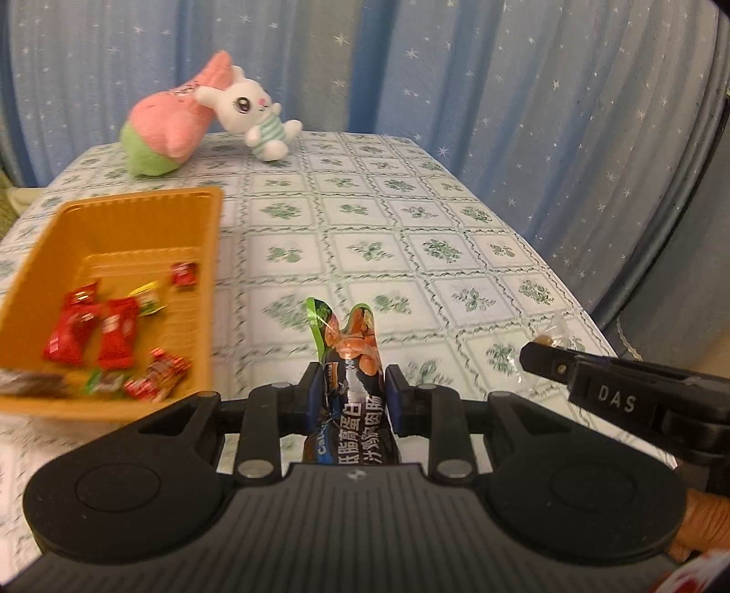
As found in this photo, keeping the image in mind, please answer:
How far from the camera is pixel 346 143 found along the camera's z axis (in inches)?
27.24

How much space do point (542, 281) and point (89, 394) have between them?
0.532 metres

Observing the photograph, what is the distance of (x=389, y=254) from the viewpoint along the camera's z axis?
411 mm

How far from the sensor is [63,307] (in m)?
0.257

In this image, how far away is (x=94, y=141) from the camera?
29.96 inches

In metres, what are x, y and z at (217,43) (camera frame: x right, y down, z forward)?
(-0.338, -0.601, 0.623)

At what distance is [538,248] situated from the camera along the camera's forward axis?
112.8cm

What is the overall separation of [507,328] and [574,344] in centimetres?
9.6

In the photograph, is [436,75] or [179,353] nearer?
[179,353]

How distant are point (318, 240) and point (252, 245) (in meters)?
0.080

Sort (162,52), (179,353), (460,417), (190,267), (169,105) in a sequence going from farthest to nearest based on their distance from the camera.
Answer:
1. (162,52)
2. (169,105)
3. (190,267)
4. (179,353)
5. (460,417)

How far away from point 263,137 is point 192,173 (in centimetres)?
13.4

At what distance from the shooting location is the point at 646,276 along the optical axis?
35.73 inches

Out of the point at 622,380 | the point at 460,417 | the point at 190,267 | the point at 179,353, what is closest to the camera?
the point at 460,417

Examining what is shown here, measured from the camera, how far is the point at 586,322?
1.216 ft

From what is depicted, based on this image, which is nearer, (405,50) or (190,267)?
(190,267)

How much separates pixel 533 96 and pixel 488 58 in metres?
0.156

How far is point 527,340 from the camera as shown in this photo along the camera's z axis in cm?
33.7

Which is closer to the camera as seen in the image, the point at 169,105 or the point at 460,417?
the point at 460,417

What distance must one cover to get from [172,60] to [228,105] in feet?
1.566

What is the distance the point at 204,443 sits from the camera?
0.072m

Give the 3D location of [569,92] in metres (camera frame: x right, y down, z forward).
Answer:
(0.559, -0.512, 0.649)

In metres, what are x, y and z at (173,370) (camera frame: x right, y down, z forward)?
(-0.144, 0.065, 0.236)
